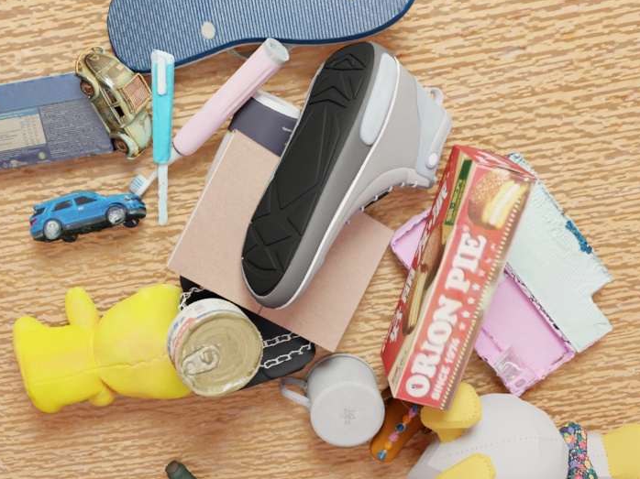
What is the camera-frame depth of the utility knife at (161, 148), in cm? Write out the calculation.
Edge pixels: (162, 51), (162, 225)
Actual size parallel to the image plane ≈ 16.8 cm
Apparent size = 225 − 51 = 174 px
Focal length ≈ 840 px
Depth = focal length × actual size ÷ apparent size = 840 × 16.8 ÷ 174 = 81.1 cm
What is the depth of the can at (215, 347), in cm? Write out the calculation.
Edge pixels: (214, 297), (214, 397)
Actual size parallel to the image plane ≈ 9.4 cm
Apparent size = 397 − 297 = 100 px
Depth = focal length × actual size ÷ apparent size = 840 × 9.4 ÷ 100 = 79.0 cm
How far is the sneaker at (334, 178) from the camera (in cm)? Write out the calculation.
Edge pixels: (391, 54), (278, 309)
Actual size parallel to the image plane ≈ 26.3 cm
Apparent size = √((391 − 278)² + (309 − 54)²) = 279 px
Depth = focal length × actual size ÷ apparent size = 840 × 26.3 ÷ 279 = 79.2 cm
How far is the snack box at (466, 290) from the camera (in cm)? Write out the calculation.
Edge pixels: (495, 153), (406, 401)
Actual size parallel to the image plane ≈ 25.3 cm
Apparent size = √((495 − 406)² + (401 − 153)²) = 263 px
Depth = focal length × actual size ÷ apparent size = 840 × 25.3 ÷ 263 = 80.8 cm
